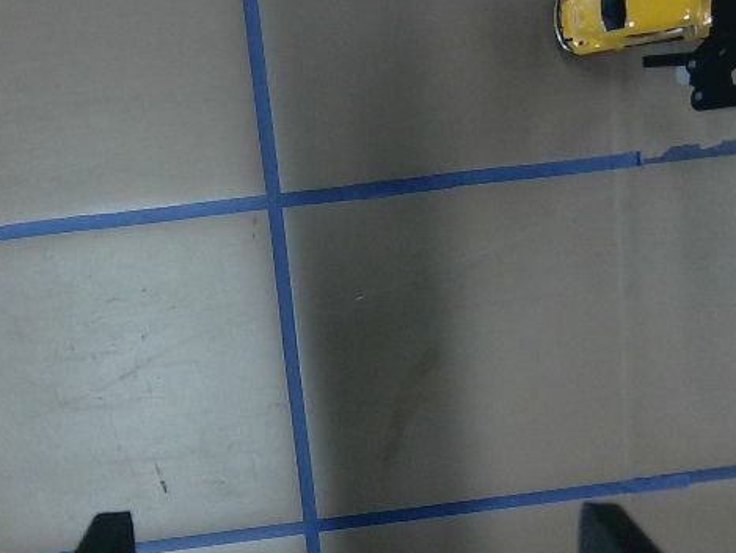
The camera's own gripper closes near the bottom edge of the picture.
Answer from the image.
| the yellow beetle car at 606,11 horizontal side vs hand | right |
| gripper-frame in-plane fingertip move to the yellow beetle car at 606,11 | right: 18.1 centimetres, up: 18.2 centimetres |
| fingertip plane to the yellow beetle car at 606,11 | 32.0 centimetres |
